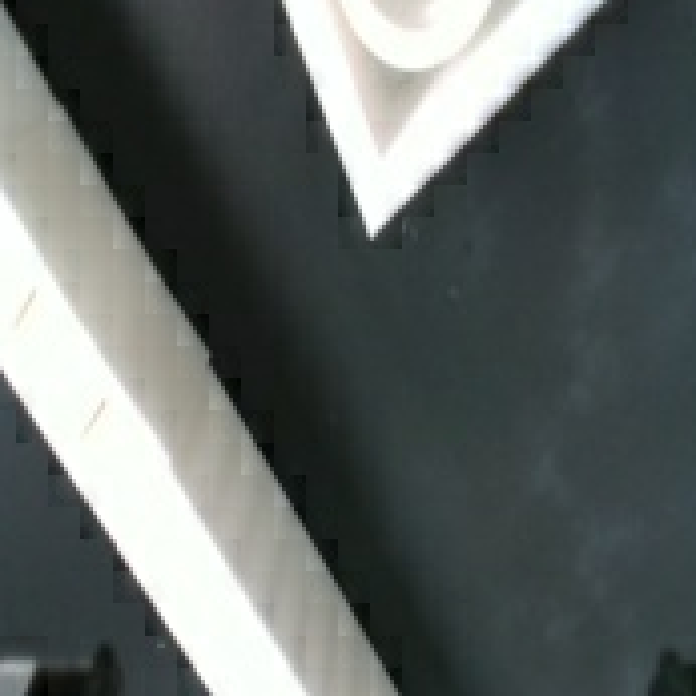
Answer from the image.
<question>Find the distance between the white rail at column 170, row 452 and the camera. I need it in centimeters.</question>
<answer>14.8 centimeters</answer>
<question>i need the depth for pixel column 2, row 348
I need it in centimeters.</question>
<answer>14.2 centimeters</answer>
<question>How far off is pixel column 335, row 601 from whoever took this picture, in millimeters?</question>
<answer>177 millimeters</answer>
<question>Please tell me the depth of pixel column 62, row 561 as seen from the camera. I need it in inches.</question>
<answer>7.6 inches</answer>
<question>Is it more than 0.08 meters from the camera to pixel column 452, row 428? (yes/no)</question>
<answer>Yes</answer>
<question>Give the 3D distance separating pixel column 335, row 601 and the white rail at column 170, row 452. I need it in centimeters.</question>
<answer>5.5 centimeters</answer>
